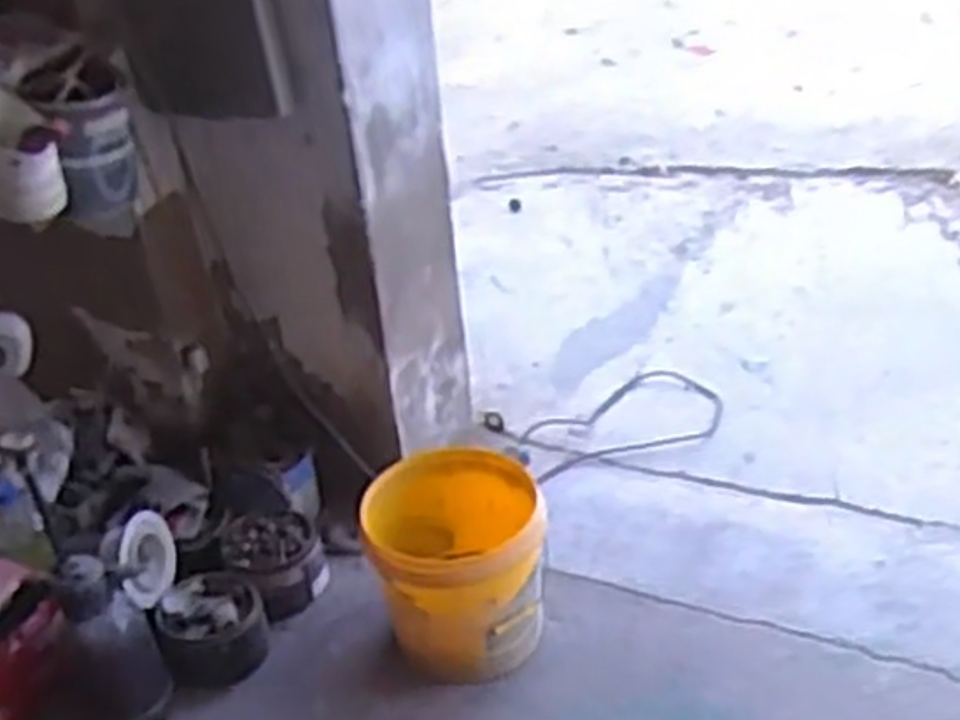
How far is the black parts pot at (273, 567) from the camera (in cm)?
186.2
